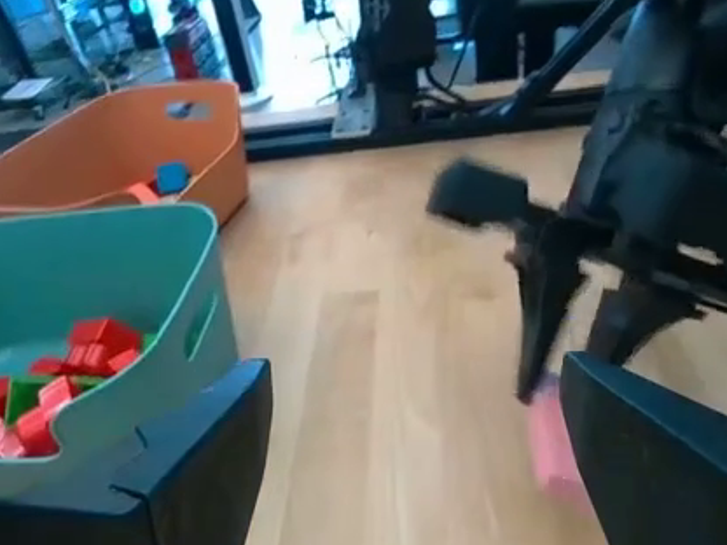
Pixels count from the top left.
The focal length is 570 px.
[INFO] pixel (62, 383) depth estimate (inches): 13.5
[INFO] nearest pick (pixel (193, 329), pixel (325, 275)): pixel (193, 329)
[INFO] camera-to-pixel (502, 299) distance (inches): 17.5
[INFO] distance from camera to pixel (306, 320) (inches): 18.1
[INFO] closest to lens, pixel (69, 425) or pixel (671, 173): pixel (671, 173)
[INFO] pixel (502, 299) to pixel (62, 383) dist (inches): 12.4
